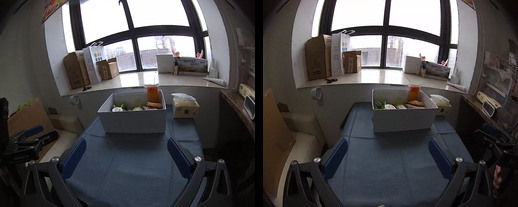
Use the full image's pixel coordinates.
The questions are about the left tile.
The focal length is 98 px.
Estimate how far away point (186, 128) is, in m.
0.389
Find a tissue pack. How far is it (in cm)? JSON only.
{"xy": [185, 107], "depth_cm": 41.6}
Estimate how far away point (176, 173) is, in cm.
23.3
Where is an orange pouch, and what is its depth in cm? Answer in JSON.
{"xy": [152, 94], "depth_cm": 51.4}
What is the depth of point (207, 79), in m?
0.530
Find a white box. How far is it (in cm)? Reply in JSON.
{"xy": [135, 119], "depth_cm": 39.4}
